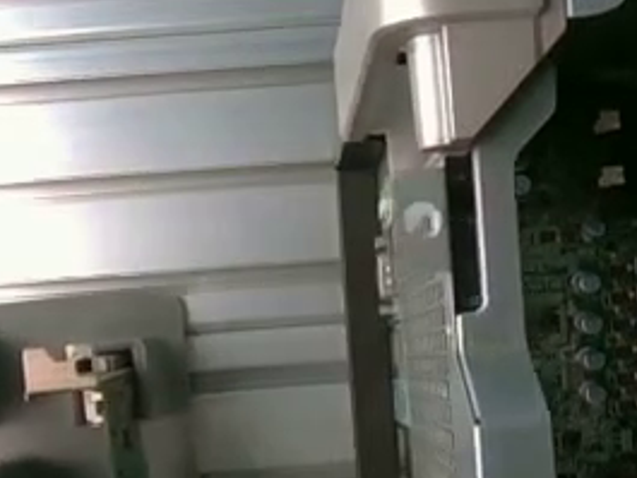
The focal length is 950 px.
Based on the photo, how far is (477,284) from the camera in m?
0.224

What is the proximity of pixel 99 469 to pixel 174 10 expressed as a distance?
0.183m

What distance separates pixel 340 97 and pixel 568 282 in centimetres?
11.6

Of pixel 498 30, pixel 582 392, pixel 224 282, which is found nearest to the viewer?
pixel 498 30

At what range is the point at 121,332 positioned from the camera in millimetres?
366

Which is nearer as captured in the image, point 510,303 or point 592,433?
point 510,303

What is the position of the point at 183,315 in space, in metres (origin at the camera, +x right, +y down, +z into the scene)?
(-0.053, 0.031, 0.371)

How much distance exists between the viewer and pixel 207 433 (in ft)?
1.202

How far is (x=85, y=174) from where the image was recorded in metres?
0.378

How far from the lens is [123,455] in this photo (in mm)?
295

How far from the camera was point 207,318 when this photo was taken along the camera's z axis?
37.2 centimetres

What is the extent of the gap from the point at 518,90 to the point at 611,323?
6.47 inches

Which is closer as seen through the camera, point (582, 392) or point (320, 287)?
point (582, 392)

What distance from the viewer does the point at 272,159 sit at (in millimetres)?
380

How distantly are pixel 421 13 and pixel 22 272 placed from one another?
218 mm

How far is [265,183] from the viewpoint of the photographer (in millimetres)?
379

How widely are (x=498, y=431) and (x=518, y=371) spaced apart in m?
0.017

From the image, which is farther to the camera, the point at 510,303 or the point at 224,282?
the point at 224,282

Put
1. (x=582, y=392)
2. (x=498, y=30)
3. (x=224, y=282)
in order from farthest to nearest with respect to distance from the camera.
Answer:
1. (x=224, y=282)
2. (x=582, y=392)
3. (x=498, y=30)

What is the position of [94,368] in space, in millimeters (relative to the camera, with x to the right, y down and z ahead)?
(-71, 41, 297)

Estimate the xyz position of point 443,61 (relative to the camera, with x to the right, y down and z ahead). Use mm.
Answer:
(28, -39, 218)

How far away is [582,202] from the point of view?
361mm

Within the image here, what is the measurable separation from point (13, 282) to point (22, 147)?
5.4 centimetres
